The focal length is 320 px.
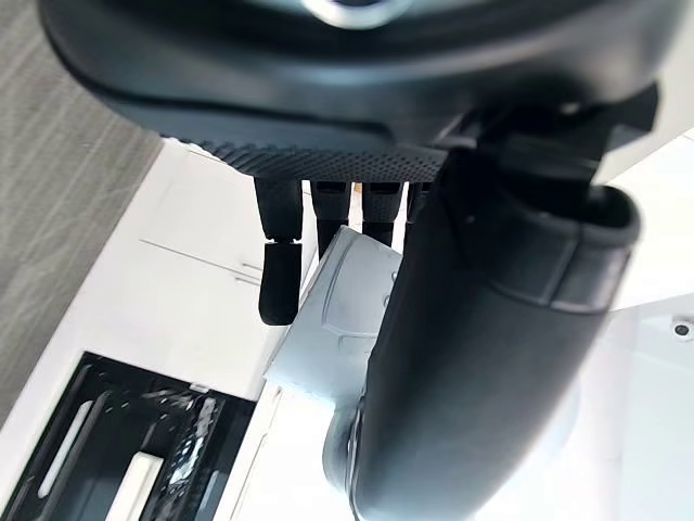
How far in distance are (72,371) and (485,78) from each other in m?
1.54

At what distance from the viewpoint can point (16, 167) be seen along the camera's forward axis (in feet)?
2.71

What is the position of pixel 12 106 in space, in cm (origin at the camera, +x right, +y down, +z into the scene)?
(-85.1, -41.0, 75.8)

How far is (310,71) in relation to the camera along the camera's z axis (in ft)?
0.14

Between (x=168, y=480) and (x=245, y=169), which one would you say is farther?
(x=168, y=480)

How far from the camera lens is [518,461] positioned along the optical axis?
60 mm

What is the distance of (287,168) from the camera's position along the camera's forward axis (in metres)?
0.09

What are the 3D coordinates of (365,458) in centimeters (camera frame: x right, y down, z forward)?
(0.1, 4.0, 7.0)

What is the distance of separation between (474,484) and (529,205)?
55 millimetres

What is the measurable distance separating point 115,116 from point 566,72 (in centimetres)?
143.7

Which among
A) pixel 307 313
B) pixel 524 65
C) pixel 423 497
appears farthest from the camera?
pixel 307 313

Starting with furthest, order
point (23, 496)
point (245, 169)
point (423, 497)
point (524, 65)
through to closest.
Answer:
point (23, 496), point (245, 169), point (423, 497), point (524, 65)

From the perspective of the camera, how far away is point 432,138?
0.166ft

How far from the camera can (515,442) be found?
0.189 ft

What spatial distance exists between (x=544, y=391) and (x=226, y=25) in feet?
0.22

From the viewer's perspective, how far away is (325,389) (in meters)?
0.11

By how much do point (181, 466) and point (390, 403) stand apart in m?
1.37

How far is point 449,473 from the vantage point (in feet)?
0.20

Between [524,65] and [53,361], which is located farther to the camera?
[53,361]

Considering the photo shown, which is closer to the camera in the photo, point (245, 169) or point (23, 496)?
point (245, 169)

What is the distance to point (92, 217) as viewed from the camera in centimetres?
113.9

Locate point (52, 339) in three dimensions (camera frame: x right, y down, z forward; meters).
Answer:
(-1.105, 0.228, 1.142)

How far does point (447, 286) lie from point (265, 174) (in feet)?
0.23
